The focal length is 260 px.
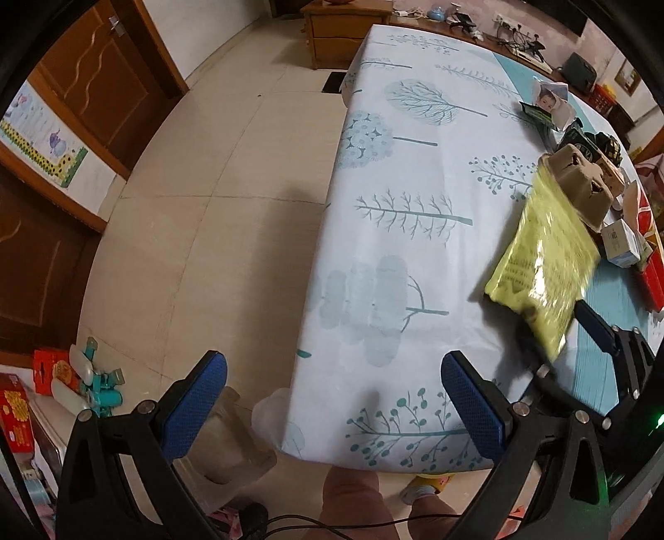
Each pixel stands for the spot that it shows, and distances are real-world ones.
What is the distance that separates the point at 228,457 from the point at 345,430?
2.444ft

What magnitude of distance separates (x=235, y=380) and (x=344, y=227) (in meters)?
0.793

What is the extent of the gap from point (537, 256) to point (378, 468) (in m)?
0.190

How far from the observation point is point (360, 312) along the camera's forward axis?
168 millimetres

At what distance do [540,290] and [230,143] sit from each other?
1.350m

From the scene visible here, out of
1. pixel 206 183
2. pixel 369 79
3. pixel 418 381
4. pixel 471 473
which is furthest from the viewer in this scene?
pixel 206 183

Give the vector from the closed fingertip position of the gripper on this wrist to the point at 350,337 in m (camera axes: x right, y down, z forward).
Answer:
(0.013, 0.002, 0.034)

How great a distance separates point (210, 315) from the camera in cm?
85.9

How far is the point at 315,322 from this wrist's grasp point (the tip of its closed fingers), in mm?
40

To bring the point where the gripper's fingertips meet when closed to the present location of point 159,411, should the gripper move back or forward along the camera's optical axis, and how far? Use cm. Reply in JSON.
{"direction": "back", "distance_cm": 7.0}

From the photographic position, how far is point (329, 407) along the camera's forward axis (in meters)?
0.153

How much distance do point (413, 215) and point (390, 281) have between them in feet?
0.185

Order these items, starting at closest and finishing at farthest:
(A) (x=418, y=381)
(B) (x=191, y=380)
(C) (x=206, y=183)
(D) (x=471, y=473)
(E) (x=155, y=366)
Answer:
(B) (x=191, y=380) < (A) (x=418, y=381) < (D) (x=471, y=473) < (E) (x=155, y=366) < (C) (x=206, y=183)

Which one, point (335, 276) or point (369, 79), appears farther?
point (369, 79)

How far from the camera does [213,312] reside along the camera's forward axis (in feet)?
2.826

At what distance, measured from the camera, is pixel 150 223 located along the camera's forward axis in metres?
1.000

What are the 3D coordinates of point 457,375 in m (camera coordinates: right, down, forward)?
(0.052, 0.039, 0.090)

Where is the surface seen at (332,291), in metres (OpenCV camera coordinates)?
(0.001, 0.007, 0.173)

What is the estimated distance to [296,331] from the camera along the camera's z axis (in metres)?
0.825

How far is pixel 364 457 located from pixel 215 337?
2.712ft

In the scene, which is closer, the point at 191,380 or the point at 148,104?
the point at 191,380

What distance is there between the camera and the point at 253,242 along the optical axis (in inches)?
36.28

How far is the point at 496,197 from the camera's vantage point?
0.605 feet

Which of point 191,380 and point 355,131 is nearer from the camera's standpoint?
point 191,380

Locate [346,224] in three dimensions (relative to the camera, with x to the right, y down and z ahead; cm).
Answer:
(1.2, -4.1, 18.5)

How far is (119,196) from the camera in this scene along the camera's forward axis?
108.8cm

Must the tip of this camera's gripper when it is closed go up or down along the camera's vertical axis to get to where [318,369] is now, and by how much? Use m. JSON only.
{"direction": "down", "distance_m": 0.023}
